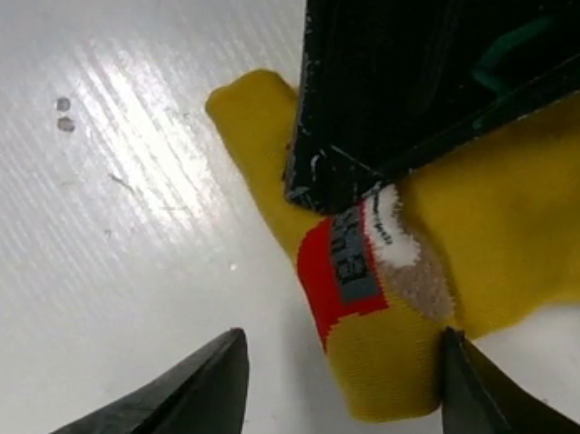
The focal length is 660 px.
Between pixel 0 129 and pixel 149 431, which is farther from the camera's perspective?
pixel 0 129

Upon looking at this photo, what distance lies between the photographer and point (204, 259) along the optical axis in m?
0.18

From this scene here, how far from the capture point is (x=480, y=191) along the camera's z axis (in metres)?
0.15

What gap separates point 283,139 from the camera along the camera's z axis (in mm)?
165

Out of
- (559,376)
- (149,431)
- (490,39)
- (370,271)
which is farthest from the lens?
(559,376)

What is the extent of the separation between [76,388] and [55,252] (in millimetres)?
38

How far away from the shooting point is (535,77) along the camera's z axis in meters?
0.12

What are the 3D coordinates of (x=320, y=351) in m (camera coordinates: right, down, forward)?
(0.008, 0.037, 0.178)

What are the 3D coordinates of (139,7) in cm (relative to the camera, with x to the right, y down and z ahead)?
(-3.8, -5.4, 17.8)

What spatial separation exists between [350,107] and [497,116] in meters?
0.03

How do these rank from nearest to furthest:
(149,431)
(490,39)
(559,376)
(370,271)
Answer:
(149,431) < (490,39) < (370,271) < (559,376)

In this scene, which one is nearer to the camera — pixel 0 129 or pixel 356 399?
pixel 356 399

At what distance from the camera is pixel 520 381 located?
17.2 cm

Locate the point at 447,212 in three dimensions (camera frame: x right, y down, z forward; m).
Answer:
(0.037, -0.001, 0.152)

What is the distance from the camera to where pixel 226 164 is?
0.18 m

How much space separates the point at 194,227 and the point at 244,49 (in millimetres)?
48

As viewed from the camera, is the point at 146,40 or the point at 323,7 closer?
the point at 323,7

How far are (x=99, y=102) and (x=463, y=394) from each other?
12.3cm

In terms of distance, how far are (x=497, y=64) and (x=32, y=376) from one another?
0.15 m

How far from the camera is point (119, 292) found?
0.601 ft

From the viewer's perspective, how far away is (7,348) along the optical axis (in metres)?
0.19

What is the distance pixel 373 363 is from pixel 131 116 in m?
0.09

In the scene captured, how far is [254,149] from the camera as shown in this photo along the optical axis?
16.8 cm
